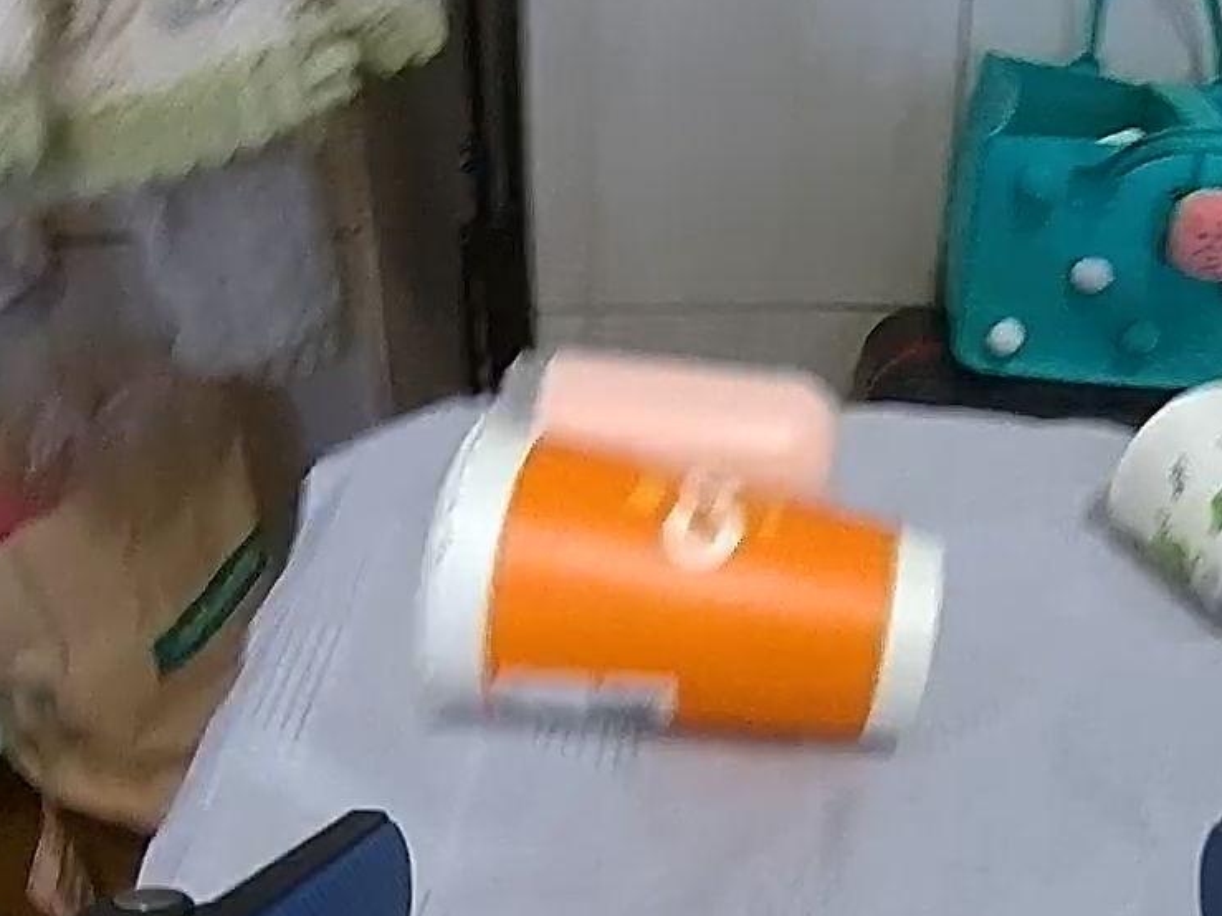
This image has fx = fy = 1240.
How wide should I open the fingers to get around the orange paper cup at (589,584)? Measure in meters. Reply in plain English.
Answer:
Probably around 0.071 m.
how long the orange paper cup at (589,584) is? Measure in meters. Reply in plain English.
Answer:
I'd put the orange paper cup at (589,584) at 0.136 m.
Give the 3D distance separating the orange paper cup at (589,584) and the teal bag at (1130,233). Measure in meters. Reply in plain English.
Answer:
It comes to 0.622 m.
